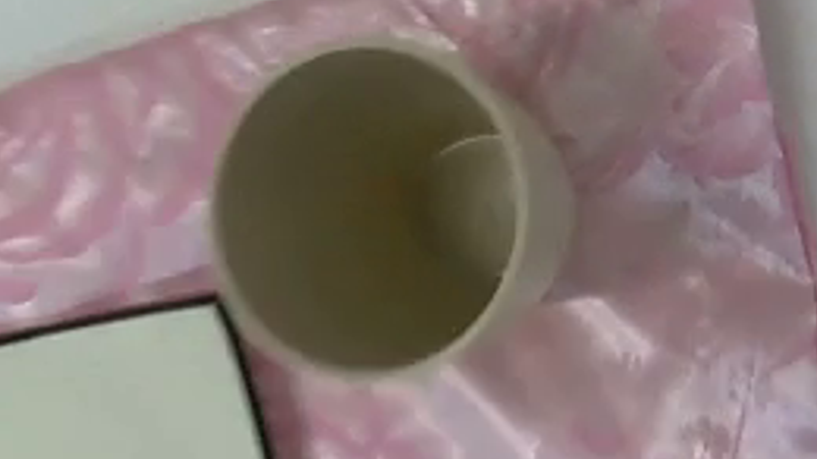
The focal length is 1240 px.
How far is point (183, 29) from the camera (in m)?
0.378
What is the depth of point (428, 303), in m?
0.341
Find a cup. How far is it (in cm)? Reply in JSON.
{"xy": [388, 209], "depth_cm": 34.7}
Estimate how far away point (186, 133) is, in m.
0.382
